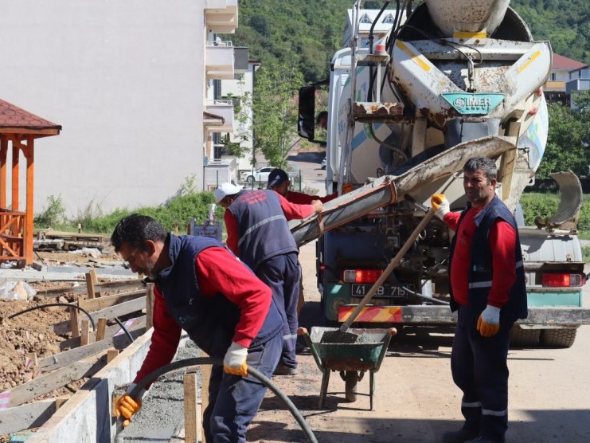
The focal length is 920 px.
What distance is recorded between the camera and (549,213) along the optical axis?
32.4m

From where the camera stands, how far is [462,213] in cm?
690

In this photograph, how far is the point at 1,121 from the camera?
52.8 ft

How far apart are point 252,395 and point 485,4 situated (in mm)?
5394

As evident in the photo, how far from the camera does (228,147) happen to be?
49530mm

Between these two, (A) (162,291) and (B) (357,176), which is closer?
(A) (162,291)

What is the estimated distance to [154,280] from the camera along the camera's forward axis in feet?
15.0

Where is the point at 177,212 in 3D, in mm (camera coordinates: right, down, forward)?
(-3986, -311, 31207)

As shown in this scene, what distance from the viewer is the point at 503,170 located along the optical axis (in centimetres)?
887

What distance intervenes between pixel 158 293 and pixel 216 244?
46 centimetres

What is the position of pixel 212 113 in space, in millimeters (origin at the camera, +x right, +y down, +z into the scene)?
(-3453, -4543, 38548)

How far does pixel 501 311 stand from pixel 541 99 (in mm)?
3965

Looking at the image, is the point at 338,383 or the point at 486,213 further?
the point at 338,383

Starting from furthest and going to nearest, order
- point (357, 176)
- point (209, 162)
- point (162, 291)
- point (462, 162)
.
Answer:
point (209, 162)
point (357, 176)
point (462, 162)
point (162, 291)

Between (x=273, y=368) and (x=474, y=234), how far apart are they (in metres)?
2.16

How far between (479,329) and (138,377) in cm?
249

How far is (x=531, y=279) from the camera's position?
9.61m

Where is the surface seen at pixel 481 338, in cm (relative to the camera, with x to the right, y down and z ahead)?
(129, 81, 642)

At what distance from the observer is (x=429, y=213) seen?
727 centimetres

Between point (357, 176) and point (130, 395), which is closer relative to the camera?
point (130, 395)

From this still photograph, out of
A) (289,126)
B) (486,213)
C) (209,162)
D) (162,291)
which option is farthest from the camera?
(289,126)

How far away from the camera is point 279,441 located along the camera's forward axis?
264 inches

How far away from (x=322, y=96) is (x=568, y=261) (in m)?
6.11
